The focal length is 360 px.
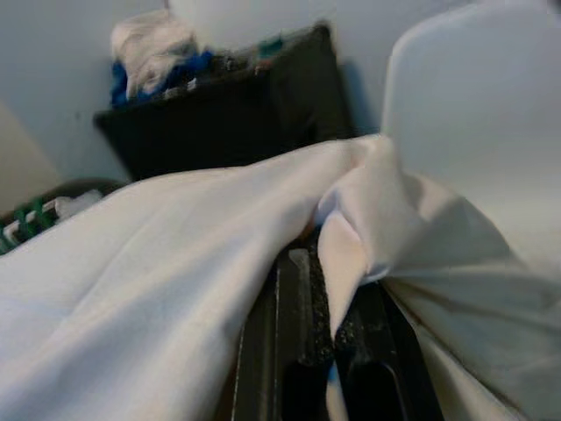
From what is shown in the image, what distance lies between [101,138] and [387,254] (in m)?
0.910

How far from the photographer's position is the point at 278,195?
0.345 feet

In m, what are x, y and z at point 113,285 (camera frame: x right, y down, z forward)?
(-0.044, 0.021, 0.096)

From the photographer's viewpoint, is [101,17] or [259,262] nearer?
[259,262]

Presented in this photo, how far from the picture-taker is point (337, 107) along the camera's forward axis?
817 mm

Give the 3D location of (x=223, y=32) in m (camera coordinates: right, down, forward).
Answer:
(-0.137, -0.439, 0.904)

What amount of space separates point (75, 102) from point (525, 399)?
0.938 metres

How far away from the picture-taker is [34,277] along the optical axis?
0.115 meters

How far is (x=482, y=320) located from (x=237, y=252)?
71 mm

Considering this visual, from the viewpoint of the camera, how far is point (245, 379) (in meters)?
0.061

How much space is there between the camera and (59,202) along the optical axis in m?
0.717

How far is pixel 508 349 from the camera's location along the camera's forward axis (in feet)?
0.332

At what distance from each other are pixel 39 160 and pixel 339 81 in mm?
807

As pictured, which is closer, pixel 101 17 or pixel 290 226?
pixel 290 226

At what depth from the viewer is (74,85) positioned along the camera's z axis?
81.6cm

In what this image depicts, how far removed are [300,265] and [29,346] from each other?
76 millimetres

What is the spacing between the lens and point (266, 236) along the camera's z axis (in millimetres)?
85

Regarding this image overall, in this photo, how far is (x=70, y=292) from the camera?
0.339ft

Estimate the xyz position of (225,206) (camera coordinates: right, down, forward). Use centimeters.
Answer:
(-1.6, 0.0, 11.2)

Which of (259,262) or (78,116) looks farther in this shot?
(78,116)
